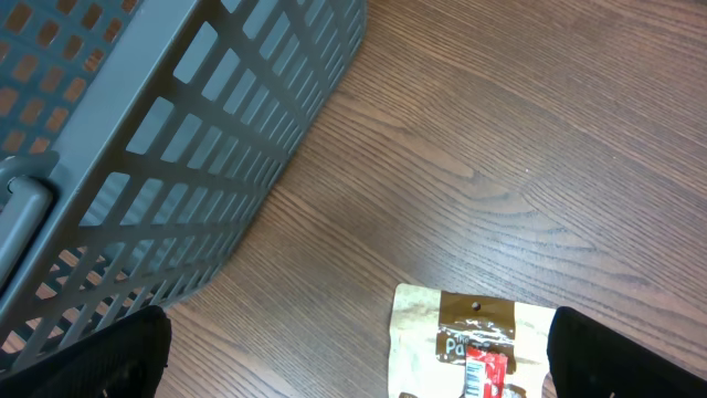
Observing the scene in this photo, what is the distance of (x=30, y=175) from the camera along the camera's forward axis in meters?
0.123

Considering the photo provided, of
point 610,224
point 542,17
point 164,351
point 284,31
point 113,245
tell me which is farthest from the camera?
point 542,17

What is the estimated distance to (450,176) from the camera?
368 mm

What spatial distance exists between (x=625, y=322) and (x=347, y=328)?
26.6 centimetres

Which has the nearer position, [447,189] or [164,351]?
[164,351]

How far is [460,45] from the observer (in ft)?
1.246

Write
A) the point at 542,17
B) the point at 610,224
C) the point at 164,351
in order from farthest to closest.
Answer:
the point at 542,17
the point at 610,224
the point at 164,351

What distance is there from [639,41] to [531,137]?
14.5 cm

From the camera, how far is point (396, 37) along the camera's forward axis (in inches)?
15.32

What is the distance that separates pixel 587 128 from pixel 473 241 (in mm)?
161

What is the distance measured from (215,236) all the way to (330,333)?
0.159m

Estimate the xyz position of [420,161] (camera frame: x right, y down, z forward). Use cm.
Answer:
(6.7, -3.9, 37.3)

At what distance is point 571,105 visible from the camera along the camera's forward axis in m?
0.360

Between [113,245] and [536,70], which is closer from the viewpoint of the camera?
[113,245]

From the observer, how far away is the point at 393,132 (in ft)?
1.243

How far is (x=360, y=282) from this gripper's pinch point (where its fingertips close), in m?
0.278

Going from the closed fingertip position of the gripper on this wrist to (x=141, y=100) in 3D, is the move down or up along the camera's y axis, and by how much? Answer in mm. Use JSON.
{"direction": "up", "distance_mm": 70}

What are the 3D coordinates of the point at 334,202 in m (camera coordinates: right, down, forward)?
(-0.022, 0.003, 0.379)

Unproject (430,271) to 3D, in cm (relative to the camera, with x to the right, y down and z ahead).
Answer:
(7.5, 7.2, 36.1)

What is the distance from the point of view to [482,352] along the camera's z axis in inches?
12.59

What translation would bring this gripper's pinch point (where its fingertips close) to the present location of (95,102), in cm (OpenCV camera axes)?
(-9.3, -6.9, 3.3)

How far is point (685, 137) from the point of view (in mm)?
344

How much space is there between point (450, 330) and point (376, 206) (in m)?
0.139

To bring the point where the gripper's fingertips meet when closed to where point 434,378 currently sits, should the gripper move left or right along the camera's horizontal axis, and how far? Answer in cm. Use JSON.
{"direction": "right", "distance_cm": 7.4}

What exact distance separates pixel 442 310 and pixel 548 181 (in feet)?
0.542

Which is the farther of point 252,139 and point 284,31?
point 252,139

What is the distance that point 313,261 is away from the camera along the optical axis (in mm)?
376
